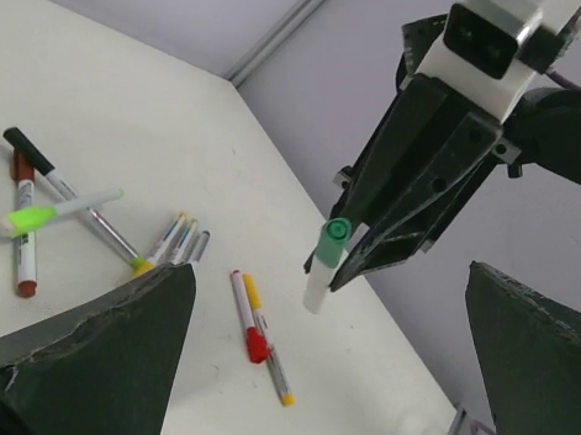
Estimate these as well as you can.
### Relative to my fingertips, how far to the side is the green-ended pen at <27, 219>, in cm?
20.1 cm left

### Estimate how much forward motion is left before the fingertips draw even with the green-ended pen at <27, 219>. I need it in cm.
About 11.9 cm

